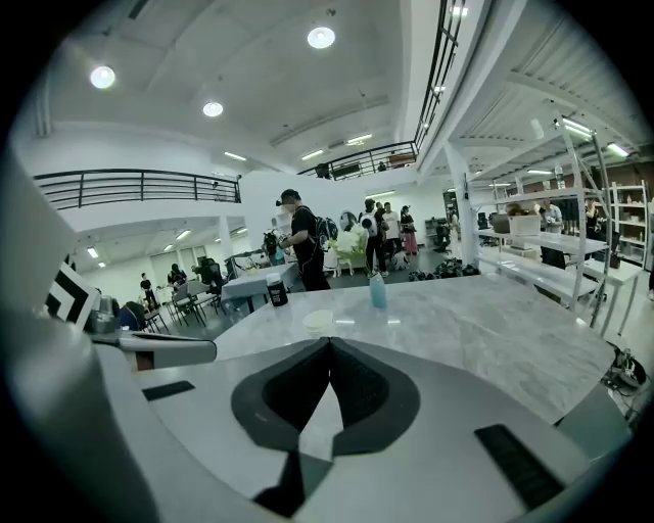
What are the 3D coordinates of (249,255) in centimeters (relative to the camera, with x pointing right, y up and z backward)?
(-192.8, 17.6, -342.6)

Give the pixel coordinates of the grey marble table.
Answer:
(491, 328)

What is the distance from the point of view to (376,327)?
427 mm

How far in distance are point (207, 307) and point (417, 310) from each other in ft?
14.831

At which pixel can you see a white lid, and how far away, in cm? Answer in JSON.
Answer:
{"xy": [273, 278], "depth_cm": 72.5}

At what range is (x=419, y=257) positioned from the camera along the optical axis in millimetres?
3726

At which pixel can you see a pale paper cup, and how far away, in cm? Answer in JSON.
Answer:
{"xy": [319, 320], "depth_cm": 34.4}

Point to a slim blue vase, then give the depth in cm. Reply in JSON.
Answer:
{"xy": [378, 291], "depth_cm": 52.4}

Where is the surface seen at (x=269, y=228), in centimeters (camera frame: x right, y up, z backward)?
(-170.2, 96.7, -404.2)

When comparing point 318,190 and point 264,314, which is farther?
point 318,190

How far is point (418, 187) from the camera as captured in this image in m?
4.434

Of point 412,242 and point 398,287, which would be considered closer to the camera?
point 398,287

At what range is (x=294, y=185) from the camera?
3762mm

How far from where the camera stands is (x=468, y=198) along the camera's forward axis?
6.391ft

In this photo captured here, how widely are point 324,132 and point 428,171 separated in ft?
13.194

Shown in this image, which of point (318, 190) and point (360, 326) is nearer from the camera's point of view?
point (360, 326)

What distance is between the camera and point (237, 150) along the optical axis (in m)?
4.088

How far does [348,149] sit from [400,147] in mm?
1857

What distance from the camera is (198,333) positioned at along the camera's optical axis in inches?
79.38

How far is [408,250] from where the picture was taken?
414.3cm

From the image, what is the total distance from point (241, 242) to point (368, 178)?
4.428 m
